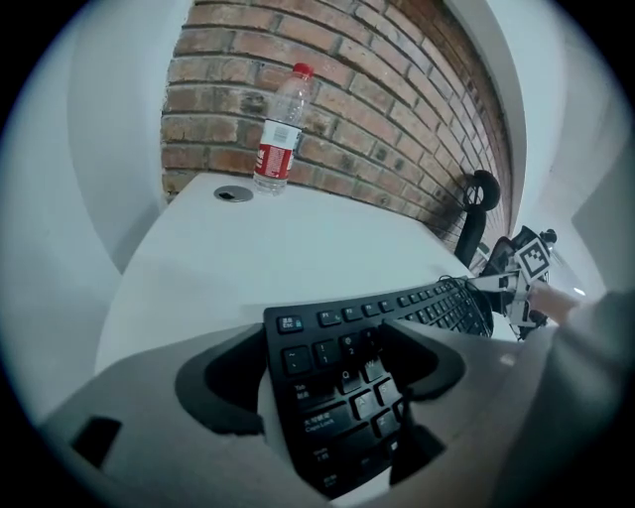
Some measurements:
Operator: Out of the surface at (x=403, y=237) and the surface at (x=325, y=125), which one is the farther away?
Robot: the surface at (x=403, y=237)
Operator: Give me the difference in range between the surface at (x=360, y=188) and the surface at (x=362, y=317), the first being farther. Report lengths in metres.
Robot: 0.289 m
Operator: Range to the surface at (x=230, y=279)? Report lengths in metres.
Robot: 0.123 m
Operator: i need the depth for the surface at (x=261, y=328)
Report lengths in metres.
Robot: 0.082 m
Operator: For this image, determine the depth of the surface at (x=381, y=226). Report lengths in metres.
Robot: 0.349 m
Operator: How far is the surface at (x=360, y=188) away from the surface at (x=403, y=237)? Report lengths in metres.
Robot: 0.181 m
